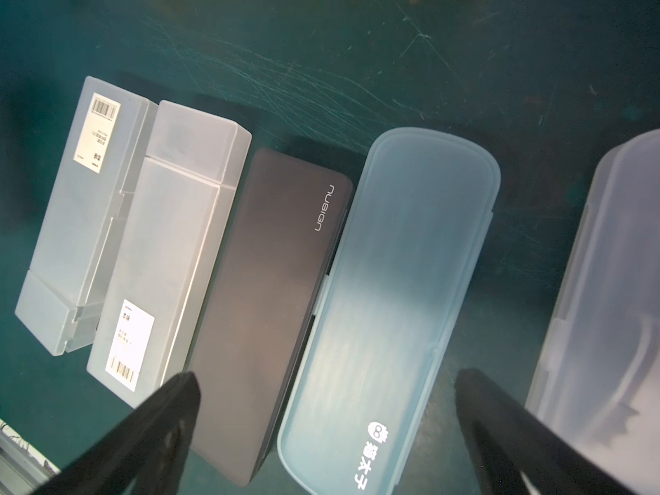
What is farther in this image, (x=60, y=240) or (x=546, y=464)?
(x=60, y=240)

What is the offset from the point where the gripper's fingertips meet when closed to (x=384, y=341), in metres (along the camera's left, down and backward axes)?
(-0.035, 0.005, -0.070)

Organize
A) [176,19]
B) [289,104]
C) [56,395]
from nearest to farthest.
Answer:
[289,104]
[176,19]
[56,395]

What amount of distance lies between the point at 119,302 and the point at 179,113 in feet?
0.473

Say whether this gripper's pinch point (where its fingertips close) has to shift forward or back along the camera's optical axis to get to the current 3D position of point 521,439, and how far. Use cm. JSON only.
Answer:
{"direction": "back", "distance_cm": 2.1}

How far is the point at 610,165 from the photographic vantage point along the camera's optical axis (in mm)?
145

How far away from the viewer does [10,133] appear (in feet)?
0.925

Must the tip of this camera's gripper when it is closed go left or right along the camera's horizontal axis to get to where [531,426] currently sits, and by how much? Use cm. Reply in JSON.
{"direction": "right", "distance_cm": 5.5}

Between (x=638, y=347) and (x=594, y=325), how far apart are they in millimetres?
18

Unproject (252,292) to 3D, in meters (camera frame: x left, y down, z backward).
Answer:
(0.052, 0.027, -0.182)

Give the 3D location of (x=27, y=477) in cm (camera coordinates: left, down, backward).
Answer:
(29.2, 20.6, -26.6)

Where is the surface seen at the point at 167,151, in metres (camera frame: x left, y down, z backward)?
(0.122, -0.067, -0.201)

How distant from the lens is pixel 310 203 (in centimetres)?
17.1

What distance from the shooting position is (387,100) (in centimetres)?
18.2

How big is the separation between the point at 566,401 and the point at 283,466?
6.89 inches

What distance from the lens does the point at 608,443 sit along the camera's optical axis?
142 millimetres

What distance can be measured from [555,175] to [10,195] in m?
0.484

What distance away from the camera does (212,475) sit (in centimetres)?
21.4

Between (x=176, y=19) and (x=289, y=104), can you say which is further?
(x=176, y=19)

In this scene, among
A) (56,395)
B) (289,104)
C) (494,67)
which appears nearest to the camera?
(494,67)

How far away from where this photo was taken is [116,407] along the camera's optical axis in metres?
0.241

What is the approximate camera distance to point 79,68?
0.256 meters

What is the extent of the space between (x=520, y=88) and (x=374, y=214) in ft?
0.354

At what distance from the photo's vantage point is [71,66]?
0.259 m

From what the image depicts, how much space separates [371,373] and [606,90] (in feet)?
0.639

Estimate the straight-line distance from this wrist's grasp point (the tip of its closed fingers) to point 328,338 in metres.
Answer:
0.078
